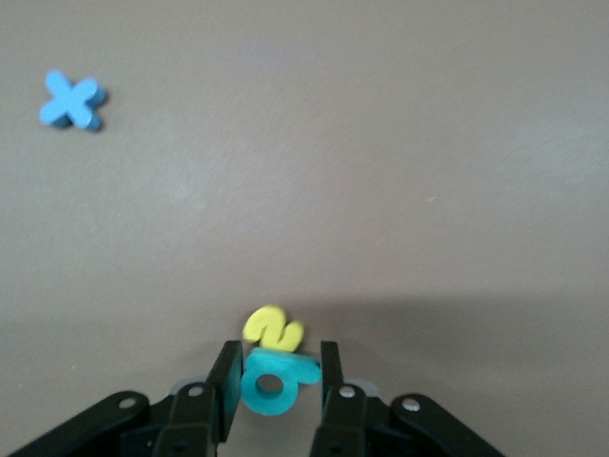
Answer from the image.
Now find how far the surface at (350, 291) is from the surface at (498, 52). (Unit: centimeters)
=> 13.7
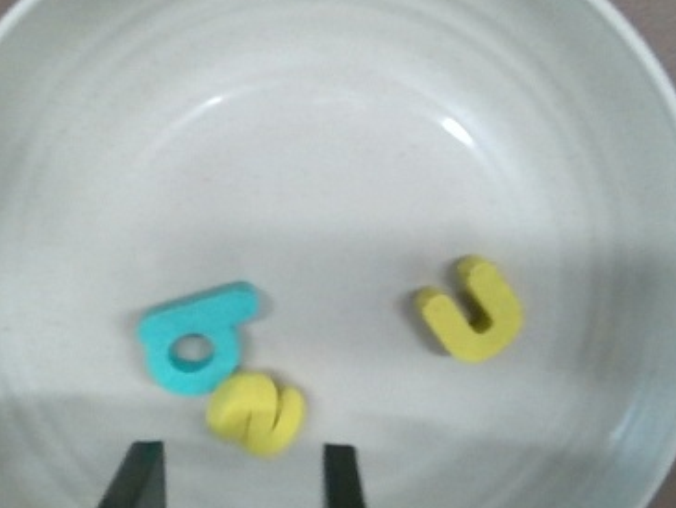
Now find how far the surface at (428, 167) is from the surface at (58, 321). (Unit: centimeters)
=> 10.6
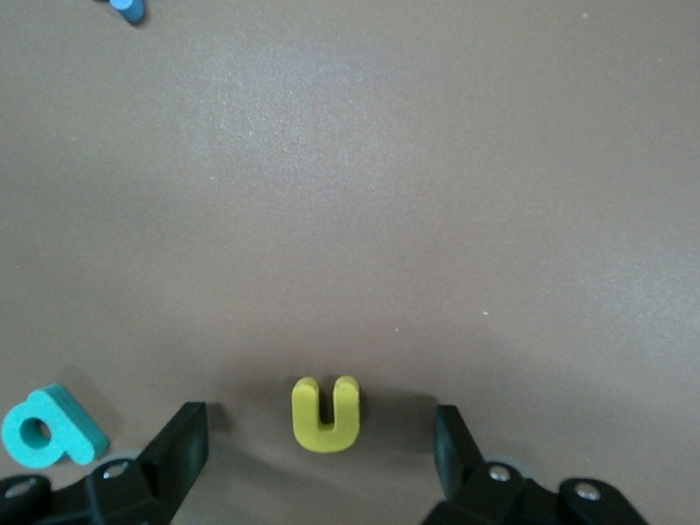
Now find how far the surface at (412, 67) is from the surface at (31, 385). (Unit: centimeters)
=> 18.3
